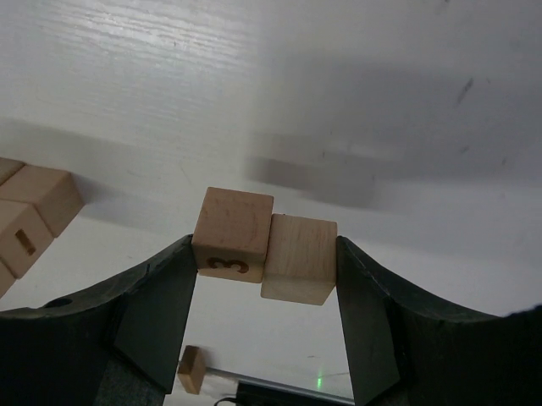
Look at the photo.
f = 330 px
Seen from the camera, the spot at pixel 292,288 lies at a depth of 5.5 inches.
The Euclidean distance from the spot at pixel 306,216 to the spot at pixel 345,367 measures 8.4 inches.
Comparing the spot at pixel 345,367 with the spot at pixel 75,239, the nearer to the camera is the spot at pixel 75,239.
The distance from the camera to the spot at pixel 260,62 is 5.5 inches.
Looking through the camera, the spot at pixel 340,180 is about 6.9 inches away.
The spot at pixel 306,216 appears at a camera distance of 7.7 inches.
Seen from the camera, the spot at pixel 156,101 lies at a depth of 6.3 inches.
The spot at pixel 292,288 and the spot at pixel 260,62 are 3.8 inches apart.
